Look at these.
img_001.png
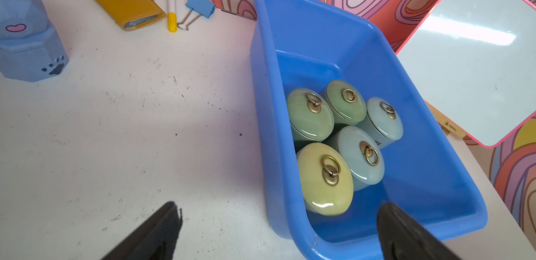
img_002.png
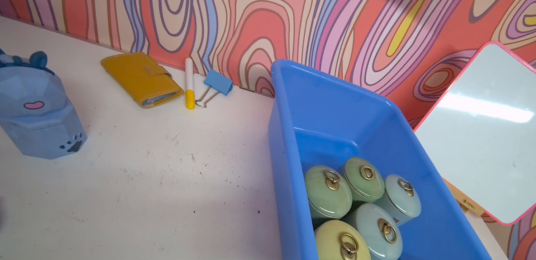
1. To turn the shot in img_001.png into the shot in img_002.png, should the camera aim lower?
no
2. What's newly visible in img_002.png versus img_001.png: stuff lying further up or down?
up
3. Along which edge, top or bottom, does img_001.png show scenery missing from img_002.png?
bottom
